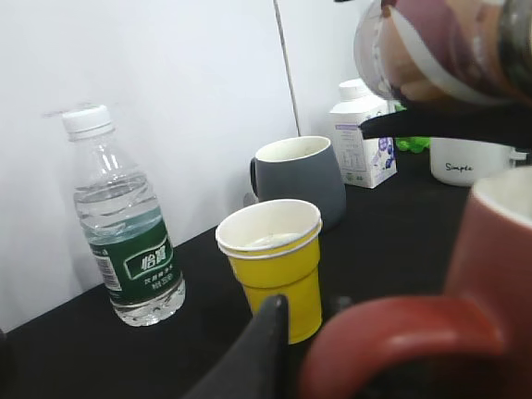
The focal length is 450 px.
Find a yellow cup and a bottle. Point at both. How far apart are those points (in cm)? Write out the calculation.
Yellow cup: at (272, 233), depth ≈ 34.3 cm
Bottle: at (117, 210), depth ≈ 33.7 cm
Difference across the image ≈ 11.5 cm
Depth difference = 34.3 − 33.7 = 0.6 cm
Distance = √(difference across the image² + depth difference²) = √(11.5² + 0.6²) = 11.5 cm
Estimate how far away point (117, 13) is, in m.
0.42
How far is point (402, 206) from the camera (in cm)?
48.3
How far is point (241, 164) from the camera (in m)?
0.54
